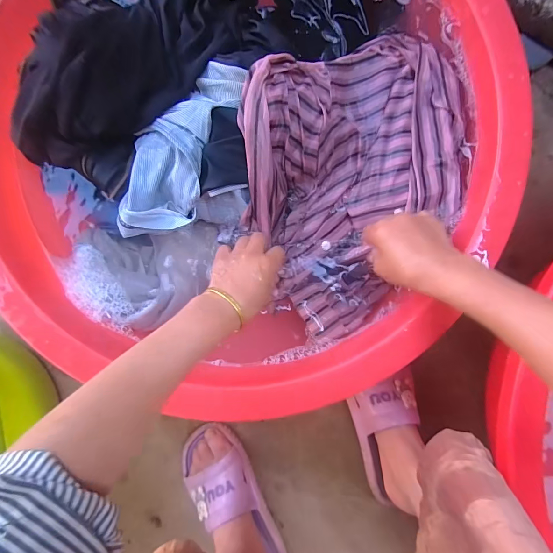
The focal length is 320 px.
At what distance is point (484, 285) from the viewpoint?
0.899 ft

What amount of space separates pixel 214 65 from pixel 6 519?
1.377 feet

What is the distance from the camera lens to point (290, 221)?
0.420 m

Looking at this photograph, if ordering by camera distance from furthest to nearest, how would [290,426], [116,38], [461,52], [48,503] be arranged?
[290,426] → [461,52] → [116,38] → [48,503]

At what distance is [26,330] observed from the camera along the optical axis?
37.0 centimetres

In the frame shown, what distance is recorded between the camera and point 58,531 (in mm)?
172

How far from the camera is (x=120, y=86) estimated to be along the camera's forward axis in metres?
0.351

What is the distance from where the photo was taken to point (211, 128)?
359 millimetres

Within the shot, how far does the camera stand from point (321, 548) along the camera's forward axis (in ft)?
1.713

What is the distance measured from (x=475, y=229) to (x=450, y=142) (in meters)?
0.115

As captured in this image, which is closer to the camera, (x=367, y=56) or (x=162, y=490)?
(x=367, y=56)

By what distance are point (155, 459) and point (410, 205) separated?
0.556m

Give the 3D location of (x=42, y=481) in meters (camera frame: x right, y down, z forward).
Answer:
(-0.132, 0.116, 0.181)

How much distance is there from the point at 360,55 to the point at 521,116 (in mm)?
204

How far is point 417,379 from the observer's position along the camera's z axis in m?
0.525

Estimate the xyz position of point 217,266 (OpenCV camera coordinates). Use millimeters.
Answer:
(-69, -11, 375)

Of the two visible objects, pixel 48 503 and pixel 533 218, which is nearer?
pixel 48 503

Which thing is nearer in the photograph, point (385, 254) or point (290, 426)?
point (385, 254)

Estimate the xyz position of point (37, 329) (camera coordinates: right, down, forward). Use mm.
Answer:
(-273, 61, 365)

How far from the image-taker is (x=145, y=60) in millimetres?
358

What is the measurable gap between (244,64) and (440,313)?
354 millimetres

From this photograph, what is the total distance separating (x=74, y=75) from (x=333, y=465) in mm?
624

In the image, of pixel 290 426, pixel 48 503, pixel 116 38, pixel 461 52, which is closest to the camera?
pixel 48 503
